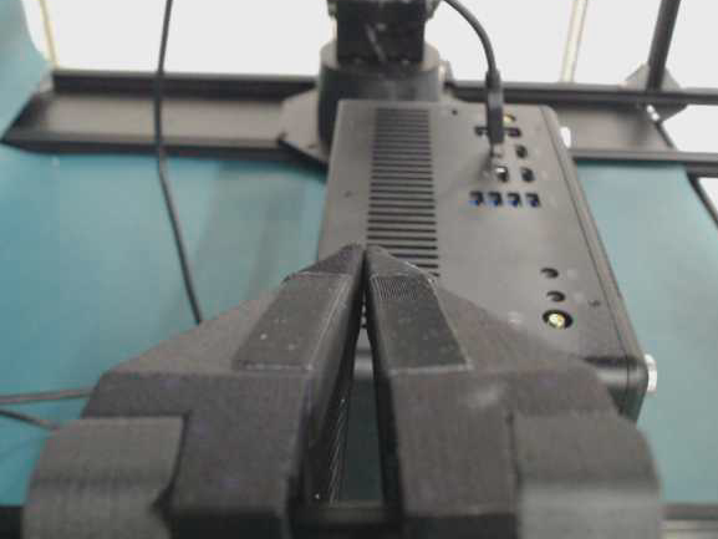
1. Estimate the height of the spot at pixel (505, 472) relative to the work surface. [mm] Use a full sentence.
The spot at pixel (505, 472) is 312 millimetres above the work surface.
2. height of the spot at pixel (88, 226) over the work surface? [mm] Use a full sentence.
Measured up from the work surface, the spot at pixel (88, 226) is at 0 millimetres.
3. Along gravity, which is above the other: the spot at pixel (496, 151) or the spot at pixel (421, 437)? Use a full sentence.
The one that's higher is the spot at pixel (421, 437).
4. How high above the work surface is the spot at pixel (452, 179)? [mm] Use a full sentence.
The spot at pixel (452, 179) is 171 millimetres above the work surface.
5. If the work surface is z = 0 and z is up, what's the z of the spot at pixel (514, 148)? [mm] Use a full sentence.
Measured up from the work surface, the spot at pixel (514, 148) is at 171 millimetres.
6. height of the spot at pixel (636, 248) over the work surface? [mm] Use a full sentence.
Relative to the work surface, the height of the spot at pixel (636, 248) is 0 millimetres.
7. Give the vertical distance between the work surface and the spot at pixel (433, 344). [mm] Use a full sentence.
Relative to the work surface, the height of the spot at pixel (433, 344) is 307 millimetres.
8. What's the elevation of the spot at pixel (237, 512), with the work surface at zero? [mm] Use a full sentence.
The spot at pixel (237, 512) is 310 millimetres above the work surface.
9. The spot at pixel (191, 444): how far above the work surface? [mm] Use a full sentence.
Relative to the work surface, the height of the spot at pixel (191, 444) is 310 millimetres.
